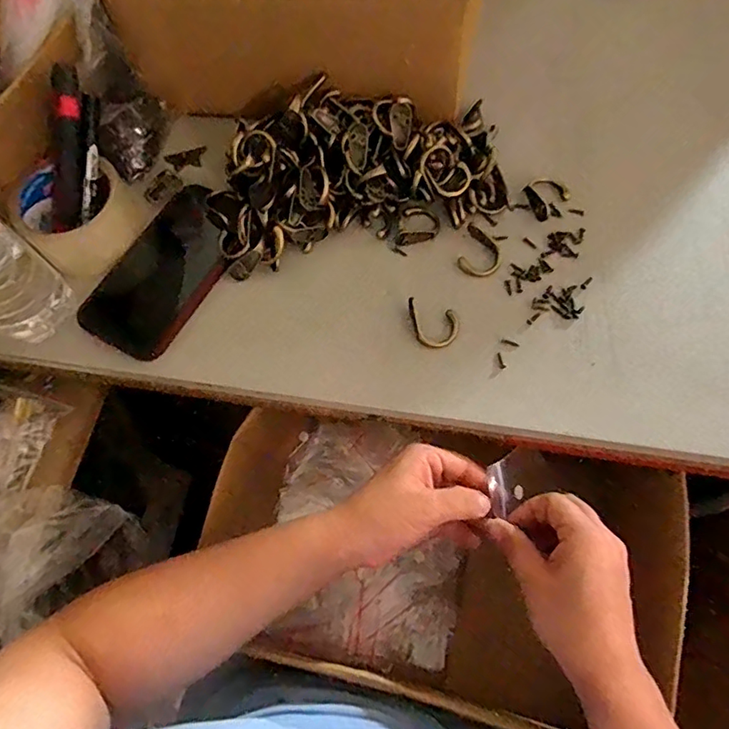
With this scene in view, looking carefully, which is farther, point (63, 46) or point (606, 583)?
point (63, 46)

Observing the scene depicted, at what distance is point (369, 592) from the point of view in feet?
1.62

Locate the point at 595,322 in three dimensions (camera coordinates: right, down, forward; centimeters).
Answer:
(18.1, -3.3, 42.0)

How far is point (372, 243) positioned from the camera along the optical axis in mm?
461

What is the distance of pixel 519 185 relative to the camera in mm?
470

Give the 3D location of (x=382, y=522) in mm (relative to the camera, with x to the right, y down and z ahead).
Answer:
(12, 106, 361)

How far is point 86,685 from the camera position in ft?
1.05

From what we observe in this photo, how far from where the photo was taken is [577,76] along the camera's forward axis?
52.6 cm

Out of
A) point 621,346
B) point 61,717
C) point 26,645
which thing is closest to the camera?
point 61,717

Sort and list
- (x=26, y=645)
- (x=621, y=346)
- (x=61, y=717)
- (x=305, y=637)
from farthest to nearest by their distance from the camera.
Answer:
(x=305, y=637)
(x=621, y=346)
(x=26, y=645)
(x=61, y=717)

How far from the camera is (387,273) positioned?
44.8cm

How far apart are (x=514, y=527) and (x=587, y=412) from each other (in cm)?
9.9

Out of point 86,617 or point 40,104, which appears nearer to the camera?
point 86,617

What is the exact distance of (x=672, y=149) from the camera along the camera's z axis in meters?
0.49

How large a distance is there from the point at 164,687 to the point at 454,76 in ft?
1.66

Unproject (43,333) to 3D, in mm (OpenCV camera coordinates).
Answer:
(-263, -26, 441)

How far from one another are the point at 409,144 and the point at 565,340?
20.8 centimetres

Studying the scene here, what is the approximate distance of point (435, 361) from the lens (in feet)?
1.36

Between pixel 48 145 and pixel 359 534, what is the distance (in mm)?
401

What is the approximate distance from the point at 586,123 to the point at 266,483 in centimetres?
45.4

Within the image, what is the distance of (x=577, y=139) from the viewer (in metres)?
0.50

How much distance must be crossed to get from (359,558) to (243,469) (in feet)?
0.47

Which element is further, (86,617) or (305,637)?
(305,637)
